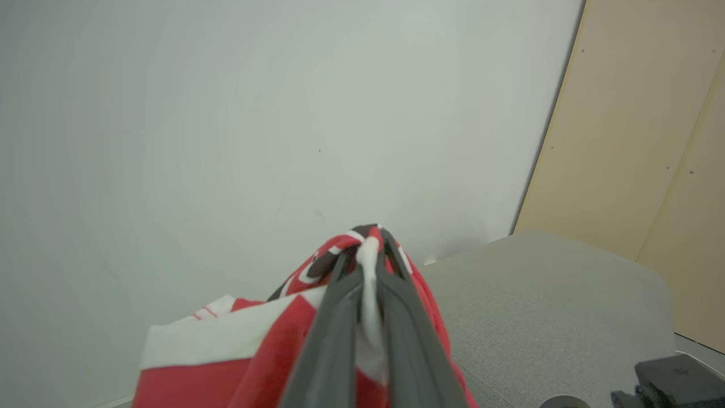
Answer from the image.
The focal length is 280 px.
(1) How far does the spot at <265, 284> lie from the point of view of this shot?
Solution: 684 millimetres
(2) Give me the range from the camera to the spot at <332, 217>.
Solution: 757 millimetres
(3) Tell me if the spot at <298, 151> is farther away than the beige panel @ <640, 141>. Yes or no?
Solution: no
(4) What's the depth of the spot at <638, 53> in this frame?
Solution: 931 millimetres
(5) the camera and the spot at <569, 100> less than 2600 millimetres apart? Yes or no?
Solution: yes
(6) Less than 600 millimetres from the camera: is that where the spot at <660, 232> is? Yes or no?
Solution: no
